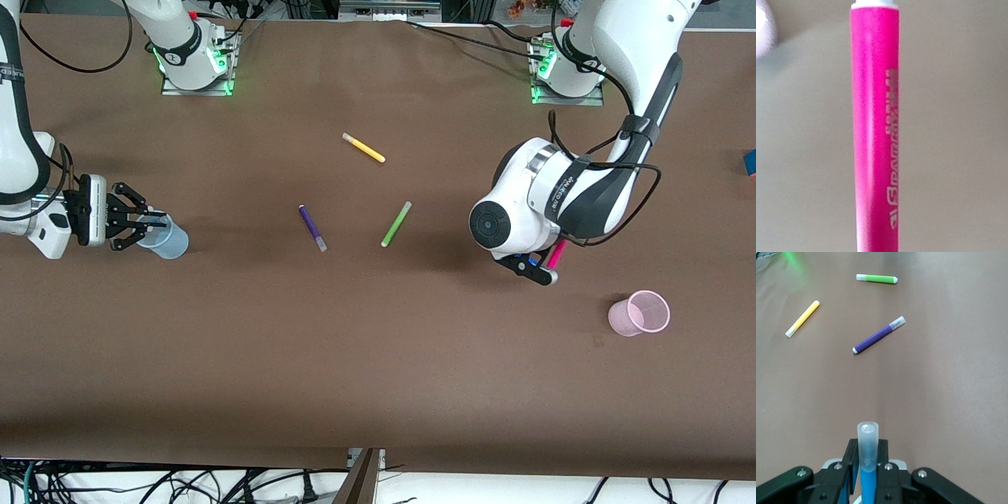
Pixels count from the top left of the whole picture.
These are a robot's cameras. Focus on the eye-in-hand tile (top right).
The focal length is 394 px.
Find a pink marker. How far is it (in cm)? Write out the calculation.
Location: (878, 132)
Edges: (854, 174), (898, 174)
Span in pixels = 898 - 854 = 44 px
Physical span: about 1.4 cm
Depth = focal length * physical span / span in pixels = 394 * 1.4 / 44 = 12.5 cm
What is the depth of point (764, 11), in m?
0.315
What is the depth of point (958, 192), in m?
0.362
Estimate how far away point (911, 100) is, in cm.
31.4
